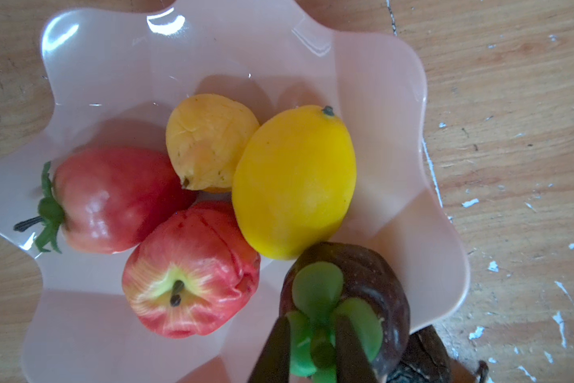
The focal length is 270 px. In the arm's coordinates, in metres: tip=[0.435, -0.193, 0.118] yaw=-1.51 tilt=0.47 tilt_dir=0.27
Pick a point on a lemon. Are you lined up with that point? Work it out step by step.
Lemon: at (294, 182)
Spot straight below the gripper: (308, 329)
Error right in the picture ~ -0.008 m
Error up in the picture ~ 0.049 m
Picture right, in the arm's axes = (cos(yaw), sin(yaw)) = (cos(-1.51), sin(-1.51)) = (0.061, -0.998)
Picture up, in the arm's axes = (-sin(yaw), cos(yaw)) = (0.998, 0.061)
Move = error right * picture right + error up * picture up = -0.008 * (0.061, -0.998) + 0.049 * (0.998, 0.061) = (0.048, 0.011) m
Target = tip + move = (0.435, -0.193) + (0.048, 0.011) = (0.483, -0.182) m
Distance to move = sqrt(0.048**2 + 0.011**2) = 0.049 m
Lined up (within 0.02 m)? 0.049 >= 0.02, so no
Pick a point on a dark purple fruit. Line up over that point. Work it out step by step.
Dark purple fruit: at (385, 299)
Spot straight below the gripper: (308, 329)
Error right in the picture ~ 0.028 m
Error up in the picture ~ 0.007 m
Picture right, in the arm's axes = (cos(yaw), sin(yaw)) = (cos(-1.51), sin(-1.51)) = (0.061, -0.998)
Picture up, in the arm's axes = (-sin(yaw), cos(yaw)) = (0.998, 0.061)
Move = error right * picture right + error up * picture up = 0.028 * (0.061, -0.998) + 0.007 * (0.998, 0.061) = (0.009, -0.028) m
Target = tip + move = (0.435, -0.193) + (0.009, -0.028) = (0.444, -0.221) m
Distance to move = sqrt(0.009**2 + (-0.028)**2) = 0.029 m
Lined up before the move (within 0.02 m)? 0.029 >= 0.02, so no
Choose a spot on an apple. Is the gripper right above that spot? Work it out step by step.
Apple: at (190, 274)
Spot straight below the gripper: (308, 329)
Error right in the picture ~ -0.061 m
Error up in the picture ~ 0.007 m
Picture right, in the arm's axes = (cos(yaw), sin(yaw)) = (cos(-1.51), sin(-1.51)) = (0.061, -0.998)
Picture up, in the arm's axes = (-sin(yaw), cos(yaw)) = (0.998, 0.061)
Move = error right * picture right + error up * picture up = -0.061 * (0.061, -0.998) + 0.007 * (0.998, 0.061) = (0.003, 0.061) m
Target = tip + move = (0.435, -0.193) + (0.003, 0.061) = (0.438, -0.132) m
Distance to move = sqrt(0.003**2 + 0.061**2) = 0.061 m
Lined up (within 0.02 m)? 0.061 >= 0.02, so no
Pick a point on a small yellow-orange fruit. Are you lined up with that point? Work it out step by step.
Small yellow-orange fruit: at (211, 141)
Spot straight below the gripper: (308, 329)
Error right in the picture ~ -0.055 m
Error up in the picture ~ 0.068 m
Picture right, in the arm's axes = (cos(yaw), sin(yaw)) = (cos(-1.51), sin(-1.51)) = (0.061, -0.998)
Picture up, in the arm's axes = (-sin(yaw), cos(yaw)) = (0.998, 0.061)
Move = error right * picture right + error up * picture up = -0.055 * (0.061, -0.998) + 0.068 * (0.998, 0.061) = (0.065, 0.059) m
Target = tip + move = (0.435, -0.193) + (0.065, 0.059) = (0.500, -0.134) m
Distance to move = sqrt(0.065**2 + 0.059**2) = 0.088 m
Lined up (within 0.02 m)? 0.088 >= 0.02, so no
